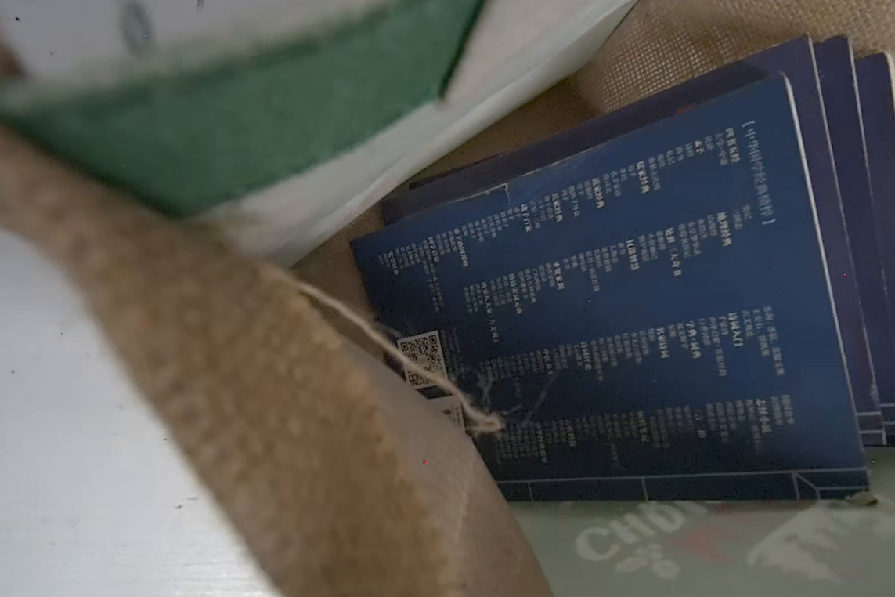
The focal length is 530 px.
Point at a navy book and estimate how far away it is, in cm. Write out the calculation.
Pixel: (613, 294)
Endpoints: (570, 156), (638, 499)
Span in pixels = √((638 − 570)² + (499 − 156)²) = 350 px
Actual span ≈ 11.5 cm
Depth = focal length × actual span ÷ span in pixels = 530 × 11.5 ÷ 350 = 17.4 cm
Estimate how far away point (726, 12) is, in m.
0.187
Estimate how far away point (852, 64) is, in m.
0.161
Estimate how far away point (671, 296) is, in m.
0.167
